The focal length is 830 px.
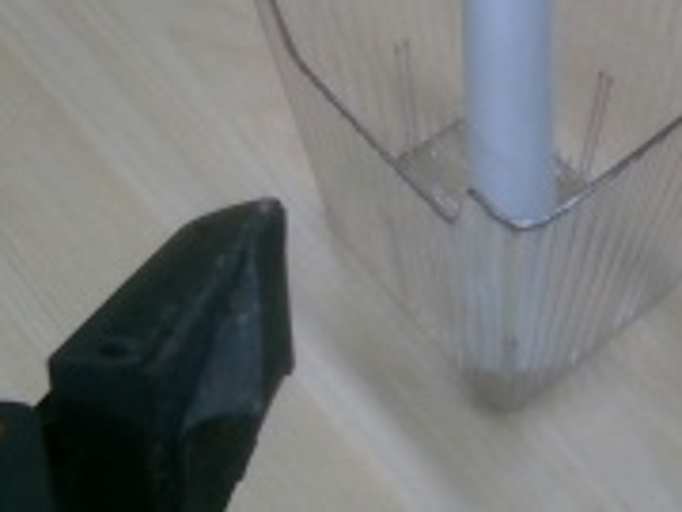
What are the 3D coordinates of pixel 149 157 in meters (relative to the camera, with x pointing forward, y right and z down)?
(0.309, -0.066, -0.036)

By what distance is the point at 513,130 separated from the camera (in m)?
0.21

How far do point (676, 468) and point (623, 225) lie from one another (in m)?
0.09

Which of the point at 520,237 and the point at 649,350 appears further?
the point at 649,350

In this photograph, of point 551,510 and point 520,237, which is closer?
point 520,237

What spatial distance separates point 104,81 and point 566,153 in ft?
0.58

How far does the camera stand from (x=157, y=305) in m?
0.08

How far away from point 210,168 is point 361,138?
0.12 meters

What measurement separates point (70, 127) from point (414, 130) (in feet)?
0.42

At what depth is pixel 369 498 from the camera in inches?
9.21

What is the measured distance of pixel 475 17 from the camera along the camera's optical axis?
20.8cm

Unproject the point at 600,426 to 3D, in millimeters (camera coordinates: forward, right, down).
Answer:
(234, 75, 50)

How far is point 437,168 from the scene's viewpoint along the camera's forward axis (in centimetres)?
28.9

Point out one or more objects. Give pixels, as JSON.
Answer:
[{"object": "clear ribbed plastic box", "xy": [638, 221]}]

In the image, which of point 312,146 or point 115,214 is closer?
point 312,146

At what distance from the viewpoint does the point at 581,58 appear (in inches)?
9.57

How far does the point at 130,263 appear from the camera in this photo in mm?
285

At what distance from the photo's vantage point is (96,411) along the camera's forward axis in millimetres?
71
